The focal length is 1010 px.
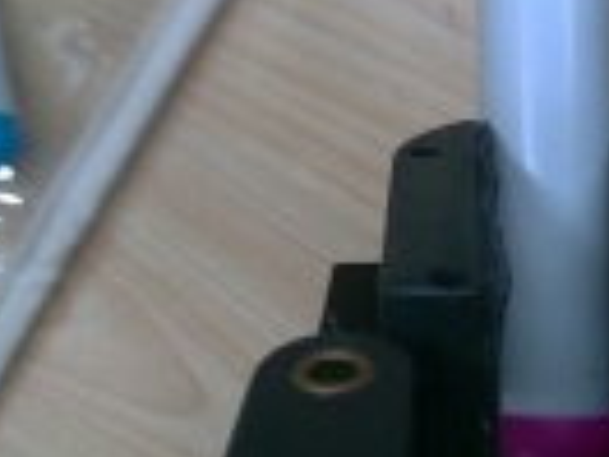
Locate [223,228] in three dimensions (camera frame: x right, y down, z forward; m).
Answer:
(-0.017, 0.000, 0.230)

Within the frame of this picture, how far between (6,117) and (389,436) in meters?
0.181

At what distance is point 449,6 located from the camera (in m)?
0.228

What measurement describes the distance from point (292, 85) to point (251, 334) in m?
0.057

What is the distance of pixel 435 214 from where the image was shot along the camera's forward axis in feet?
0.289

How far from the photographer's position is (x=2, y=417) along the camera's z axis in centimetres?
23.3

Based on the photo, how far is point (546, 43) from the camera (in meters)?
0.107

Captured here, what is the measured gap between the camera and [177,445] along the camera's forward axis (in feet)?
0.734

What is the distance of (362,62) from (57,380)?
96mm

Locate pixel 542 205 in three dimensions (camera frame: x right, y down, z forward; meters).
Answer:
(0.025, -0.002, 0.105)

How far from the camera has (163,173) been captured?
23.5cm

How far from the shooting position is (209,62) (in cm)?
23.8

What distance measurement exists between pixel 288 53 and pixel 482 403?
167mm

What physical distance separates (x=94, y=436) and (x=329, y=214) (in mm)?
68

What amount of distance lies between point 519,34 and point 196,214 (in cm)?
13.2

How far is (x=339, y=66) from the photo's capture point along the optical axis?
231 millimetres

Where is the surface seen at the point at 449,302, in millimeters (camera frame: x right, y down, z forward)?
(11, 6, 76)

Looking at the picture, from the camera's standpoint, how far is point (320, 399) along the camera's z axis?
7.1 centimetres
